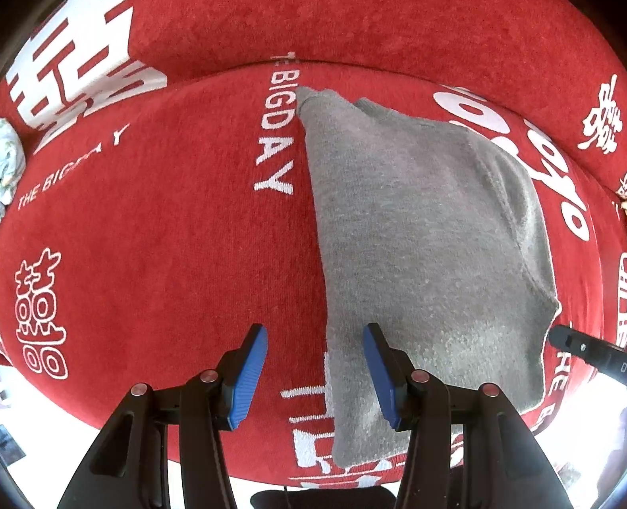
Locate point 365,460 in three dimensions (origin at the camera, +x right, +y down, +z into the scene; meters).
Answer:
(0.037, 0.148, 0.126)

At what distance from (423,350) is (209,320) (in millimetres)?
166

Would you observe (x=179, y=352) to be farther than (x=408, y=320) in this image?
Yes

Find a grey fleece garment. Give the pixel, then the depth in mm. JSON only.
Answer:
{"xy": [424, 248], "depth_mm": 142}

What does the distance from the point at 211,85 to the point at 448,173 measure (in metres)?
0.307

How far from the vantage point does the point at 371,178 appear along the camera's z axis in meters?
0.151

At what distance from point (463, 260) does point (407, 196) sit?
0.192 feet

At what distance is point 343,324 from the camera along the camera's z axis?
13.9 cm

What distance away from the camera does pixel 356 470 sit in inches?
6.82

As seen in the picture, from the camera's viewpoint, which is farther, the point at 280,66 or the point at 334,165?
the point at 280,66

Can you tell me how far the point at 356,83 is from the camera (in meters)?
0.254

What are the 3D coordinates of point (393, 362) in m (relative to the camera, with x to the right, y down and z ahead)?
(0.032, 0.043, 0.088)

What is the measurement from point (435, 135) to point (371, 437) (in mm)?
253

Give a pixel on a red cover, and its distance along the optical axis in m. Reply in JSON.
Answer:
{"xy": [162, 241], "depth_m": 0.206}

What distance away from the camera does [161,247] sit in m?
0.205

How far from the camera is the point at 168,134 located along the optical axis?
231 mm

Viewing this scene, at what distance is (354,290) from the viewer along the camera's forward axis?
139mm

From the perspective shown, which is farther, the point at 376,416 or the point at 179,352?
the point at 179,352

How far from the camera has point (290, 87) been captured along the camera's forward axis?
0.248 m
